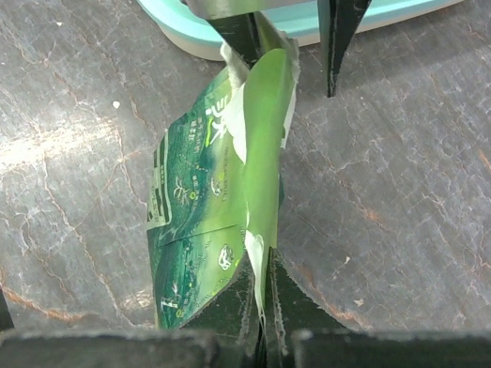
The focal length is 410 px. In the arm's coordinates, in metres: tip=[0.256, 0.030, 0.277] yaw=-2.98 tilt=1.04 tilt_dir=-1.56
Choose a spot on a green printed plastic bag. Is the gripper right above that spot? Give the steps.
Green printed plastic bag: pixel (213, 200)
Spot straight below the gripper: (200, 263)
Error right in the picture ≈ -0.007 m (as if seen from straight overhead; perspective puts the point's pixel right of the landing spot)
Error up in the picture ≈ 0.038 m
Picture right, in the arm's axes = (cos(yaw), sin(yaw)) = (cos(-2.98), sin(-2.98)) = (-0.987, -0.161)
Picture up, in the arm's axes = (-sin(yaw), cos(yaw)) = (0.161, -0.987)
Move = error right · picture right + error up · picture up = -0.007 · (-0.987, -0.161) + 0.038 · (0.161, -0.987) = (0.013, -0.036) m
New position = tip + move = (0.256, 0.030) + (0.013, -0.036) = (0.269, -0.006) m
Distance to move = √(0.013² + (-0.036)²) = 0.038 m
Lined up (within 0.02 m)? 0.038 ≥ 0.02, so no
